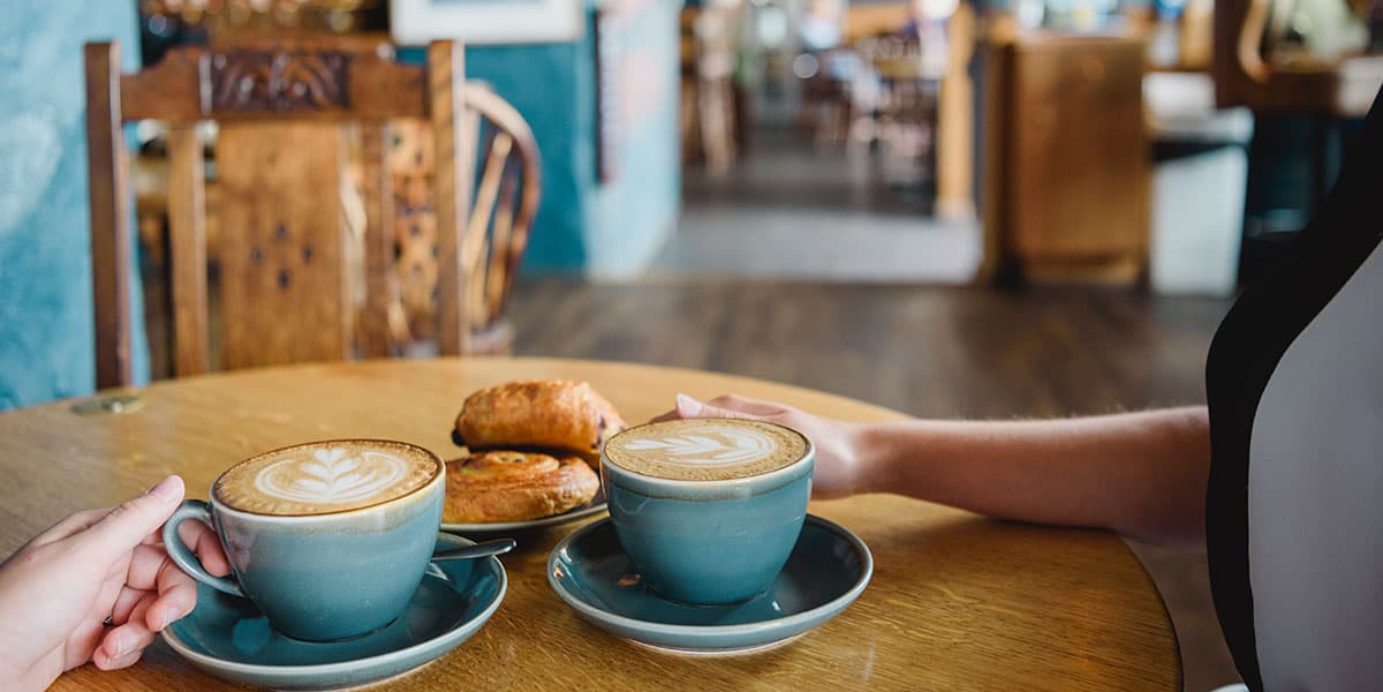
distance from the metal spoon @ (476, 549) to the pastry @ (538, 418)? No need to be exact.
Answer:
196 millimetres.
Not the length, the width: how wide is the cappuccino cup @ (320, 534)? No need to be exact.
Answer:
85 millimetres.
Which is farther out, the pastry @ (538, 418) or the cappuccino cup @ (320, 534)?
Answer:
The pastry.
